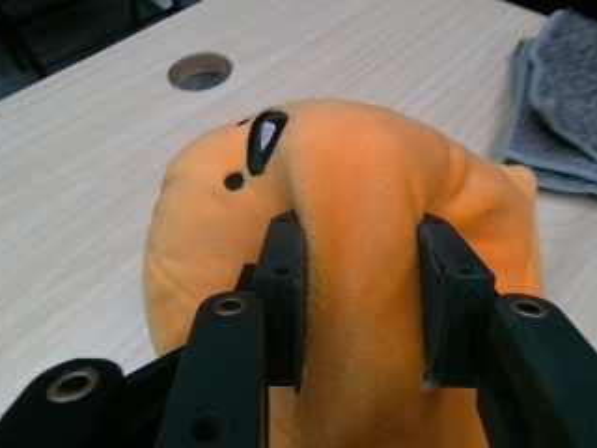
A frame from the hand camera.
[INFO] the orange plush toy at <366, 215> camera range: 9.2 cm
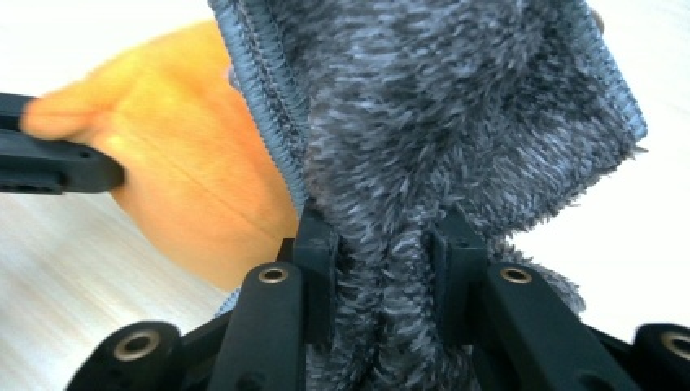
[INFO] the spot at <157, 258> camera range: 21.7 cm
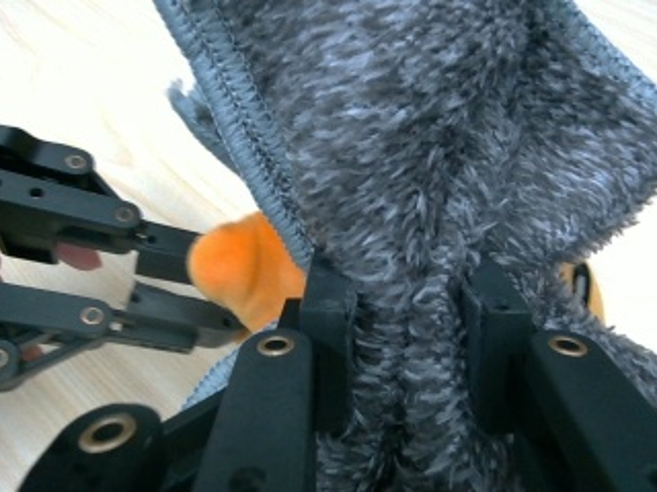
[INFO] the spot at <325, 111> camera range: 7.7 cm
